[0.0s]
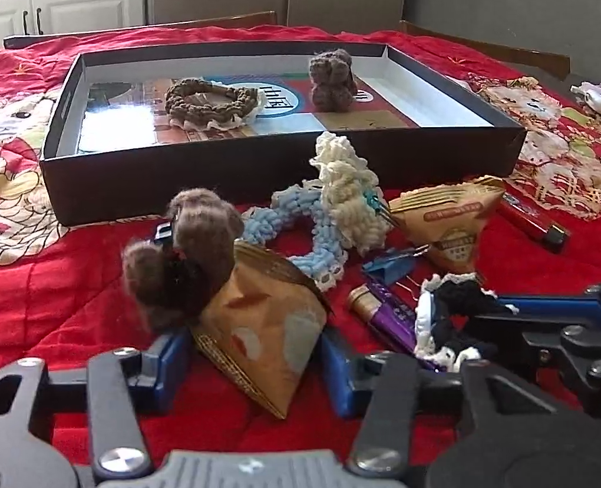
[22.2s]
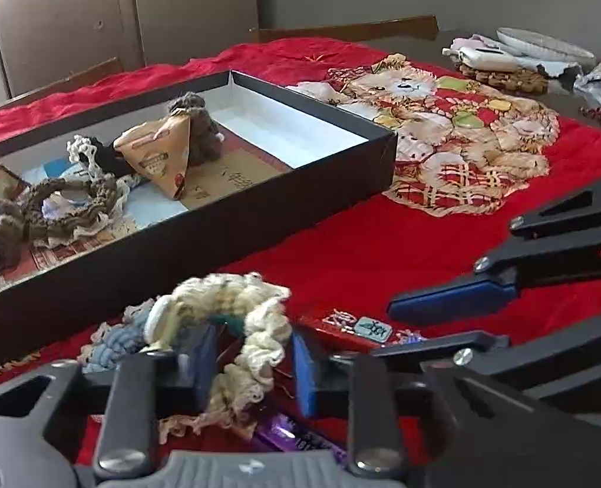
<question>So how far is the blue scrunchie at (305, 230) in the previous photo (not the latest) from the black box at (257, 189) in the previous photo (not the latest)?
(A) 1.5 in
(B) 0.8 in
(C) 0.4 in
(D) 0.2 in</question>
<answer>(A)</answer>
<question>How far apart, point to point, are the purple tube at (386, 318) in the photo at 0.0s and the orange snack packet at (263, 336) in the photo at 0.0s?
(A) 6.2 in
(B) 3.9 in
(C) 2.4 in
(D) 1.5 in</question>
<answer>(C)</answer>
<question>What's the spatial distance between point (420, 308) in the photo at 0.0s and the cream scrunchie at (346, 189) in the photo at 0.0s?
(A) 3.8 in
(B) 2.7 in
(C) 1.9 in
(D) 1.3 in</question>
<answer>(B)</answer>
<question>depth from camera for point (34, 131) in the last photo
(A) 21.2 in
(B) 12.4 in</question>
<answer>(B)</answer>
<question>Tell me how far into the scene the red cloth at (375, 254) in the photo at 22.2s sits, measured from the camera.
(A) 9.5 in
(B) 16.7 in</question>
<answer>(A)</answer>
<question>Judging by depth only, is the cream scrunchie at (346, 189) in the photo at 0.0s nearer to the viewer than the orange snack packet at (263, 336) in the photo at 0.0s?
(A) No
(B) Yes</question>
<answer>(A)</answer>
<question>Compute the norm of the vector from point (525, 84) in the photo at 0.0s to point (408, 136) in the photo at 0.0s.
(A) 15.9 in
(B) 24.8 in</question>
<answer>(A)</answer>
